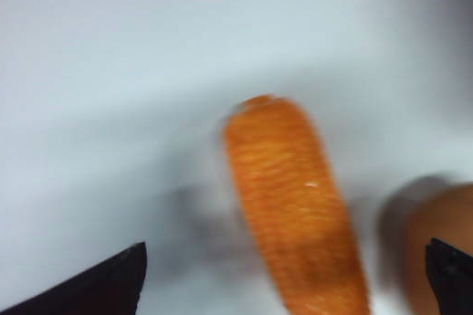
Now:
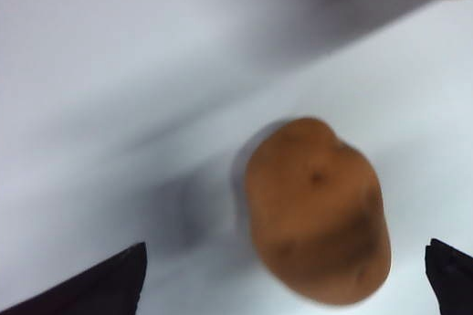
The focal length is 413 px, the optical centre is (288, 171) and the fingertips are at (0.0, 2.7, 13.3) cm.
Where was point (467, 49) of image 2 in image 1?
out of view
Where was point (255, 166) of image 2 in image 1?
[425, 221]
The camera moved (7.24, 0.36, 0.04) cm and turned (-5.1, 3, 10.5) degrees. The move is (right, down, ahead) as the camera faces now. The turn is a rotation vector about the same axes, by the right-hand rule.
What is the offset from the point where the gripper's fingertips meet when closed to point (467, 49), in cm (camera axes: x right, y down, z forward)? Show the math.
Same point in image 1: out of view, so can't triangulate
Estimated depth ≈ 26.3 cm
Right of the camera = (x - centre x) × depth / focal length = (467 - 288) × 26.3 / 413 = 11.4 cm
Down from the camera = (y - centre y) × depth / focal length = (49 - 171) × 26.3 / 413 = -7.8 cm
Offset = (right, down, depth) - fingertips = (11.4, -7.8, 26.3) - (0.0, 2.7, 13.3) = (11.4, -10.5, 13.0) cm
Between the fingers? no
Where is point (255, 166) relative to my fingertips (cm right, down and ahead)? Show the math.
Same point in image 1: (425, 221)
Lens distortion: small
Corrected for the turn = (425, 221) rotated by (5.1, -3, -10.5) degrees = (404, 160)
Parallax in x = 404 - 255 = 149 px
Pixels from centre = 404 - 288 = 116 px
Depth = (focal length × move right - pixels from centre × move ahead) / parallax = (413 × 7.24 - 116 × 0.04) / 149 = (2990.12 - 4.64) / 149 = 2985.48 / 149 = 20.0 cm
Right of the camera = (x - centre x) × depth / focal length = (255 - 288) × 20.0 / 413 = -1.6 cm
Down from the camera = (y - centre y) × depth / focal length = (166 - 171) × 20.0 / 413 = -0.2 cm
Offset = (right, down, depth) - fingertips = (-1.6, -0.2, 20.0) - (0.0, 2.7, 13.3) = (-1.6, -2.9, 6.7) cm
Between the fingers? no
